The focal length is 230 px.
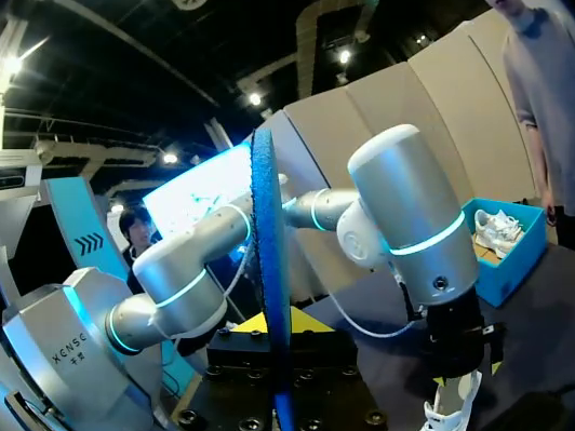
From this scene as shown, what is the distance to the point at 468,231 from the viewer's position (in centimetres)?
18.6

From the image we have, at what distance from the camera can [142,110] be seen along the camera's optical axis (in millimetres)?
3737

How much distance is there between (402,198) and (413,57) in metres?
2.452

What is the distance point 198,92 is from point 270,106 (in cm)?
190.8

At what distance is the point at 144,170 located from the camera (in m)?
4.961

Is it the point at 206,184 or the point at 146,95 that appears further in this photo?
the point at 146,95

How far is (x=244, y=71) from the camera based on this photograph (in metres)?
4.296

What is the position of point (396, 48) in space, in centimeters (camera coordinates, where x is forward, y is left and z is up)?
(369.3, -247.5, 383.9)

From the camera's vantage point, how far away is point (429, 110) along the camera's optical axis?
1.793 m

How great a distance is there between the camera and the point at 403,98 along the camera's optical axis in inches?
71.46

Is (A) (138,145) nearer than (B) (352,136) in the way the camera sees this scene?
No

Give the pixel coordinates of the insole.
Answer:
(268, 317)

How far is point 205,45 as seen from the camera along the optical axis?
10.230 feet

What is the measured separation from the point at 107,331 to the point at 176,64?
4527 mm

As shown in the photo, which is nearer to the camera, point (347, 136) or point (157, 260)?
point (157, 260)

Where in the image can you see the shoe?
[446,422]

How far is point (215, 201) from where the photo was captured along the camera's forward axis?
5.925 feet

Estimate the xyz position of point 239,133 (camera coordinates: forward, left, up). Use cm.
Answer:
(560.8, 124.9, 216.2)

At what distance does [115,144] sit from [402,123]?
5.613 m
